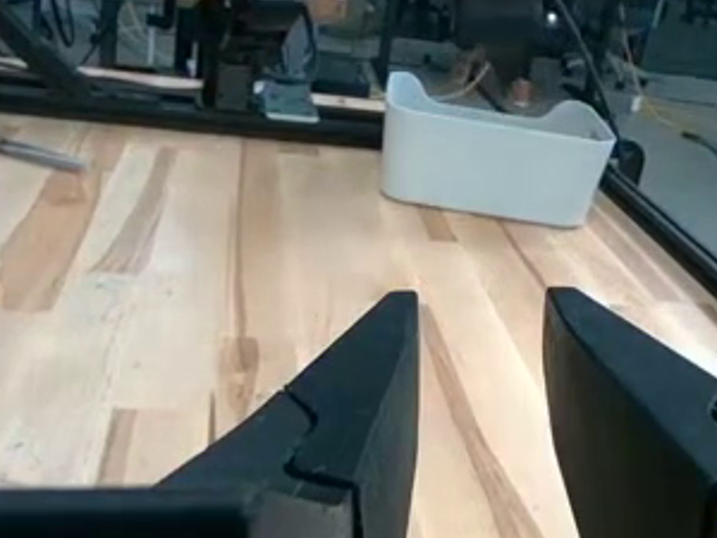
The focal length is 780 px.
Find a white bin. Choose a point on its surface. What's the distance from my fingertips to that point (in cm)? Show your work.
Where the fingertips would meet: pixel (503, 338), depth ~ 10.9 cm
White bin: pixel (483, 161), depth ~ 63.5 cm
Forward = object depth - fingertip depth = 63.5 - 10.9 = 52.6 cm
Right of the fingertips ~ 3.5 cm
Down from the fingertips ~ -5.5 cm
Distance = sqrt(forward**2 + right**2 + down**2) = sqrt(52.6**2 + 3.5**2 + (-5.5)**2) = 53.0 cm
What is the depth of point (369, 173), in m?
0.71
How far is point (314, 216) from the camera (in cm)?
60.1
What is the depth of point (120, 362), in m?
0.39
